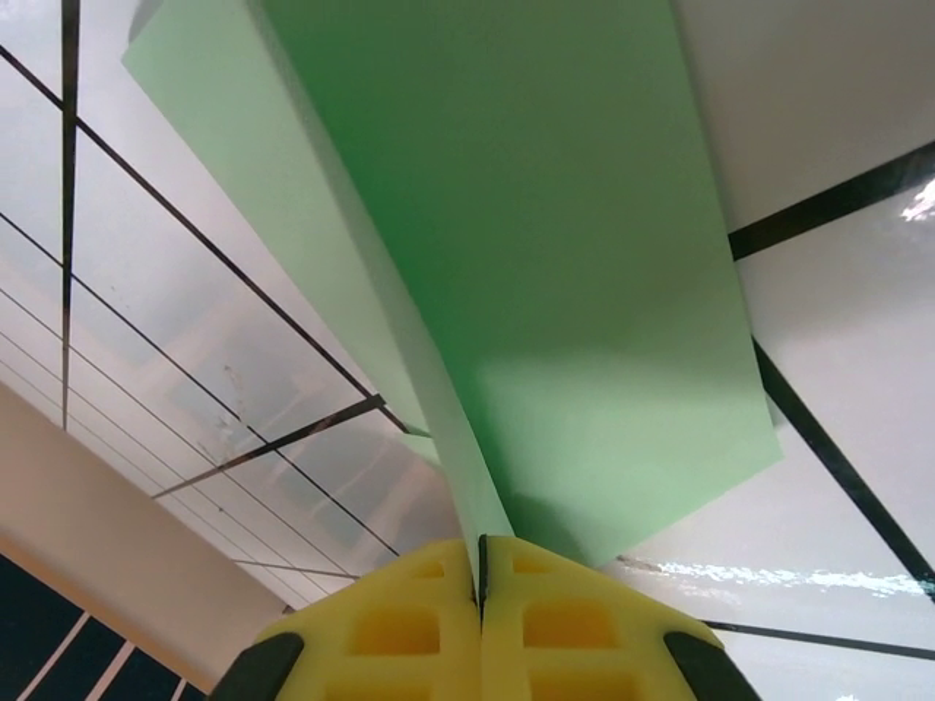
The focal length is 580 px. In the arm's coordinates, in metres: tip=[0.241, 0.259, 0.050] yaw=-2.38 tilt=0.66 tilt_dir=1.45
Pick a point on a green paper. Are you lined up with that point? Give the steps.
Green paper: pixel (517, 139)
Where the gripper would land if lowered straight down: (566, 420)
Gap right in the picture: about -0.014 m
Gap up in the picture: about 0.053 m
Picture right, in the arm's axes = (cos(yaw), sin(yaw)) = (cos(-2.38), sin(-2.38)) = (-0.724, -0.690)
Picture up, in the arm's axes = (-sin(yaw), cos(yaw)) = (0.690, -0.724)
Move = gap right * picture right + gap up * picture up = -0.014 * (-0.724, -0.690) + 0.053 * (0.690, -0.724) = (0.047, -0.029) m
Goal = tip + move = (0.241, 0.259) + (0.047, -0.029) = (0.288, 0.230) m
Length of the move = sqrt(0.047^2 + (-0.029)^2) = 0.055 m
Lined up (within 0.02 m)? 0.055 >= 0.02, so no
